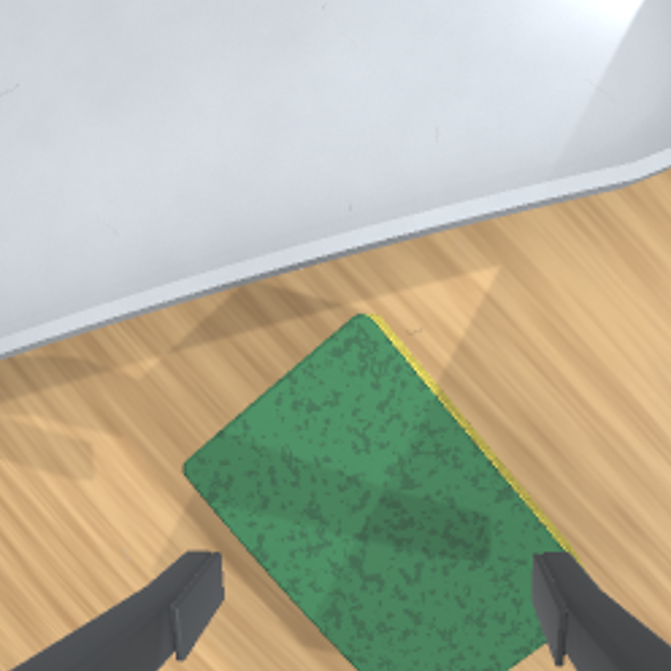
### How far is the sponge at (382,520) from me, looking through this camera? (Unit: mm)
172

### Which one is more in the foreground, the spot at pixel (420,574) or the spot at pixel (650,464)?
spot at pixel (420,574)

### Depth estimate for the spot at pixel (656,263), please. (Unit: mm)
196

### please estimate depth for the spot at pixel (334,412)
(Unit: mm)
173

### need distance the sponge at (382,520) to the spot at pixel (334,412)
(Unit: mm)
29

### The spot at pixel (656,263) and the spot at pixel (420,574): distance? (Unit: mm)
112

